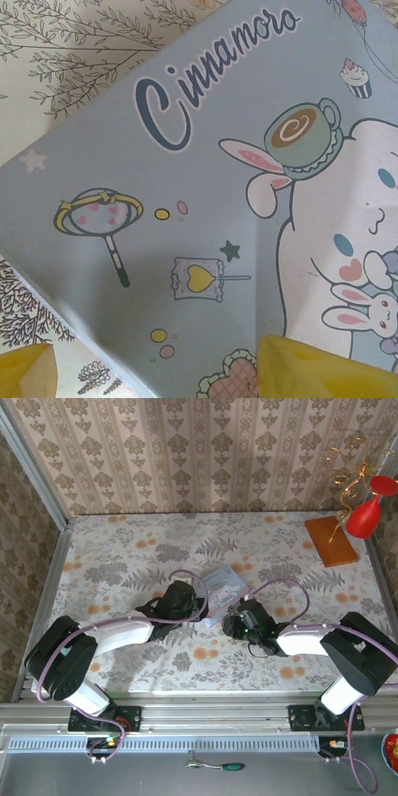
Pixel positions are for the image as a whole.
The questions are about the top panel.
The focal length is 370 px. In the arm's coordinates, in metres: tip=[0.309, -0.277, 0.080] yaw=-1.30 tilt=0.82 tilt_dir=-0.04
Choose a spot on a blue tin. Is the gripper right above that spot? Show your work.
Blue tin: pixel (220, 187)
Spot straight below the gripper: (152, 359)
Gap right in the image ~ 0.021 m
Gap up in the image ~ 0.049 m
Image right, in the arm's axes = (cos(yaw), sin(yaw)) = (cos(-1.30), sin(-1.30)) = (0.267, -0.964)
Image up, in the arm's axes = (-sin(yaw), cos(yaw)) = (0.964, 0.267)
Move = gap right * image right + gap up * image up = 0.021 * (0.267, -0.964) + 0.049 * (0.964, 0.267) = (0.053, -0.007) m
Target = tip + move = (0.309, -0.277) + (0.053, -0.007) = (0.362, -0.284) m
Distance to move = sqrt(0.053**2 + (-0.007)**2) = 0.053 m
Lined up (within 0.02 m)? 0.053 >= 0.02, so no
